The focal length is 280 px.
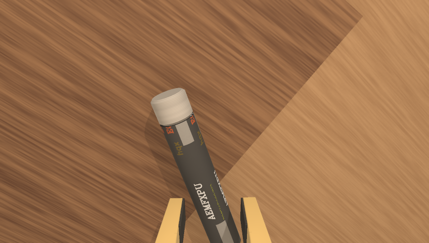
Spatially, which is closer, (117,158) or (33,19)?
(33,19)

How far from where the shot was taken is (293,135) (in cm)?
12.7

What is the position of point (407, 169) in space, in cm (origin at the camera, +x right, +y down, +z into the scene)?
(9.1, 2.3, 13.4)

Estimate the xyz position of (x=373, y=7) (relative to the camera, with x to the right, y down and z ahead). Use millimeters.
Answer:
(61, -43, 108)

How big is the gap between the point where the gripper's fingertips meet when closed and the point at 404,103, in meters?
0.094

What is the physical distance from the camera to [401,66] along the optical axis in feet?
0.382

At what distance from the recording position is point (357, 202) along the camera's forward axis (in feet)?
0.462

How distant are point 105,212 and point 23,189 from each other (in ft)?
0.132

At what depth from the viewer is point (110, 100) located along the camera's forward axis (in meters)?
0.121

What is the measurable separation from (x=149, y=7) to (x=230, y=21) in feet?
0.102

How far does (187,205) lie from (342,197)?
0.076 m

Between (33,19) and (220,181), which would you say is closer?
(33,19)

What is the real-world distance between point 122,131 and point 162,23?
5.0 cm

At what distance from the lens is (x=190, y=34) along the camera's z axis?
0.111 m

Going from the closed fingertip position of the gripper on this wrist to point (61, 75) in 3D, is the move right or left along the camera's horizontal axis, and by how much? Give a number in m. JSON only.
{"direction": "left", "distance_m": 0.062}

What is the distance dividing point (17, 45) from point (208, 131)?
0.275 ft

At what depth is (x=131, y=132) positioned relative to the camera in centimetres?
12.6

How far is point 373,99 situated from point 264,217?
0.075 meters

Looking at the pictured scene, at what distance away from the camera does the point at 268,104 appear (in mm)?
121

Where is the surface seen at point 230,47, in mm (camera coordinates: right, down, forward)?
(6, -29, 113)

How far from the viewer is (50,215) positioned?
0.142 metres

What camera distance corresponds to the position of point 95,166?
13.2cm

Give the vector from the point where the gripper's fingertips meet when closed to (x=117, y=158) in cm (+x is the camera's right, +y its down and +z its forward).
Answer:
(-4.4, -2.0, 0.9)
